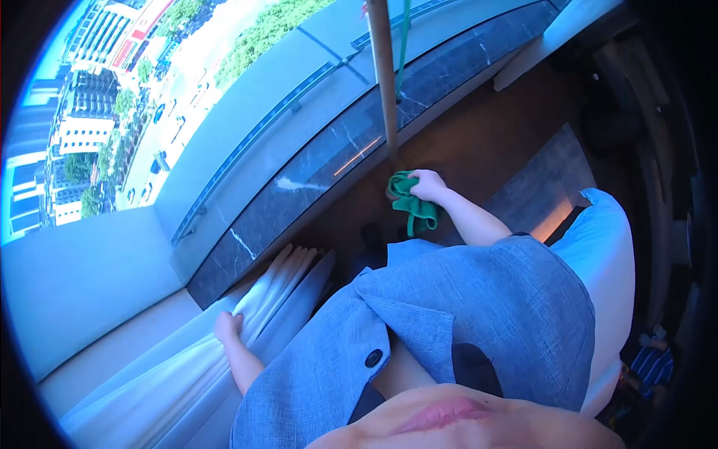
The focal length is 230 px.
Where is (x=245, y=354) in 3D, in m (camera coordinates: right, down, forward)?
(-0.236, 0.277, 0.405)

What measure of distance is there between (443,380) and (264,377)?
0.668 ft

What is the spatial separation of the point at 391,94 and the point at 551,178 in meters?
1.275

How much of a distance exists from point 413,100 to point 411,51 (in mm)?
176

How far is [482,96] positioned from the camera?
1065 mm

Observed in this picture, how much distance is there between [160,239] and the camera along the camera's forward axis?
84.2 centimetres

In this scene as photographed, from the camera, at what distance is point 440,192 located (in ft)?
1.554

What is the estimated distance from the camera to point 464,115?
3.819 ft

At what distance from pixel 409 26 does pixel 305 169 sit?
2.029 ft

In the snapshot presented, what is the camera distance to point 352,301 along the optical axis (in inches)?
10.43

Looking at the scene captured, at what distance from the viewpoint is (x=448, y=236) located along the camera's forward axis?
1.557ft

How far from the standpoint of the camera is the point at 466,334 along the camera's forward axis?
0.176 metres

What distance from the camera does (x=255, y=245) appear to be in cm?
70.7

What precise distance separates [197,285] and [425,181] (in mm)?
949

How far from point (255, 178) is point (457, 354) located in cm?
70.7

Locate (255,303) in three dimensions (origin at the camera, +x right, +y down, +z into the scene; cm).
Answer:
(-30.6, 23.7, 64.1)

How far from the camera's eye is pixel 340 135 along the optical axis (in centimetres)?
61.4

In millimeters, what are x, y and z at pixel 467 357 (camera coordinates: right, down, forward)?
(83, 94, 133)
